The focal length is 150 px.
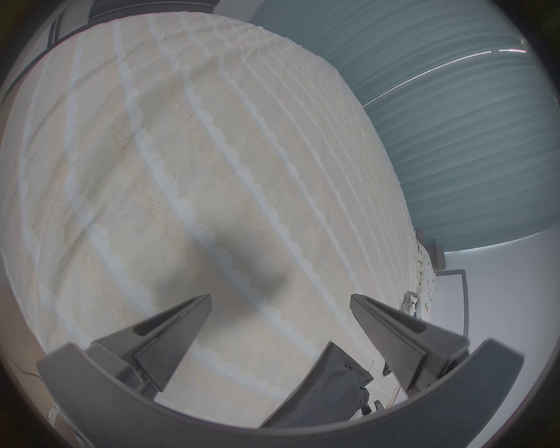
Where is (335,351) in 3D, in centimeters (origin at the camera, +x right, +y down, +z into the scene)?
(9.3, 21.3, 19.8)

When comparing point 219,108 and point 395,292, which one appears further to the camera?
point 395,292

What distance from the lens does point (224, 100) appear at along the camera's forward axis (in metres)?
0.163

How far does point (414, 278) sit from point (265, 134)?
1141 mm

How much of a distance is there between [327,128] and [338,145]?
0.050 meters

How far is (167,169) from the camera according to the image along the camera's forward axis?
117 millimetres

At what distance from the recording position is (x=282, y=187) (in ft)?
0.652

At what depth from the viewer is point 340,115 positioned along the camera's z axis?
1.351ft

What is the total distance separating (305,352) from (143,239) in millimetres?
239

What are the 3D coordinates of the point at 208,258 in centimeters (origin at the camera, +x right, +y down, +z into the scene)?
(-6.6, 3.1, 13.0)

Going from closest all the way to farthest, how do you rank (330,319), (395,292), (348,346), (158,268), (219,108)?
(158,268), (219,108), (330,319), (348,346), (395,292)

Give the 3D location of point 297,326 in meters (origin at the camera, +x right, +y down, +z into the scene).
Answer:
(0.023, 0.134, 0.174)

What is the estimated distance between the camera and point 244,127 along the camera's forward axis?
17.7 cm

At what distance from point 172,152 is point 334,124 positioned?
403 mm

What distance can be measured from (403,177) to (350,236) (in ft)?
4.551

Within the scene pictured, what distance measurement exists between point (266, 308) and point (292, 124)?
286 millimetres

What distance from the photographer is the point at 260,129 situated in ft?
0.631

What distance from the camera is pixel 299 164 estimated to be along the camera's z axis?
229 mm

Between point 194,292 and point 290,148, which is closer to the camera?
point 194,292

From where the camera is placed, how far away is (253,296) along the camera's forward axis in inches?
5.83

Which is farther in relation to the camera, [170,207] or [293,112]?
[293,112]

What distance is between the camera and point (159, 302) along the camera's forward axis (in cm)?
9.7

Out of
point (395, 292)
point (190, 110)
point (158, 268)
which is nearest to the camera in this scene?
point (158, 268)
